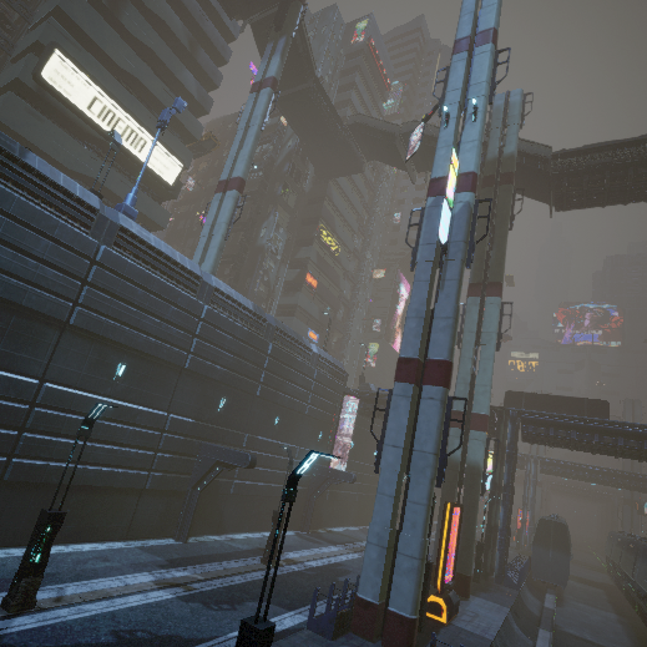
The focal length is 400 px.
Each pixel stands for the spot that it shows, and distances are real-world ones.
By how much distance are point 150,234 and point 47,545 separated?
45.3 ft

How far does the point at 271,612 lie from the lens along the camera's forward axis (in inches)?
538

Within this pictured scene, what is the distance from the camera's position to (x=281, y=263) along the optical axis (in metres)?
47.4

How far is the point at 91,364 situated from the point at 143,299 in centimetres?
364

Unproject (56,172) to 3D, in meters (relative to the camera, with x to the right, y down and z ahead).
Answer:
(-10.64, -5.98, 16.22)

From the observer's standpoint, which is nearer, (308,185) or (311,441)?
(311,441)

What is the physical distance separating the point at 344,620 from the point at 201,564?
7171mm

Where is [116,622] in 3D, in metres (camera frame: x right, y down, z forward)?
(-5.77, 8.35, 10.70)

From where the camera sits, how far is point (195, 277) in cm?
2167

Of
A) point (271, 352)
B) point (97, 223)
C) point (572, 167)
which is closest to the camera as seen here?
point (97, 223)

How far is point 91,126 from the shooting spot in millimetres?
27726

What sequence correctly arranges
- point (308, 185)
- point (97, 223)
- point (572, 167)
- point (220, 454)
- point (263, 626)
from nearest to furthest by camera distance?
point (263, 626) < point (97, 223) < point (220, 454) < point (572, 167) < point (308, 185)

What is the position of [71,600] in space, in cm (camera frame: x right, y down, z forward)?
(-740, 815, 1132)

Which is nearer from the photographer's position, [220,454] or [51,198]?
[51,198]

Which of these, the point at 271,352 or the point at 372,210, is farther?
the point at 372,210

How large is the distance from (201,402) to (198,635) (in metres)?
12.0

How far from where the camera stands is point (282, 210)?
45150 mm

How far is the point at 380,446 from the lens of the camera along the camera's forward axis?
1582 cm

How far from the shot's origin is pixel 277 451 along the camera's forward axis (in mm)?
26975

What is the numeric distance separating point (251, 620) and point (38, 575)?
748 cm

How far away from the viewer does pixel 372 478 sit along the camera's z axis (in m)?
40.3

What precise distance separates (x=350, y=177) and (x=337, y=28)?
745 inches

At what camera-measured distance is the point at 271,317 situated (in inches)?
1094
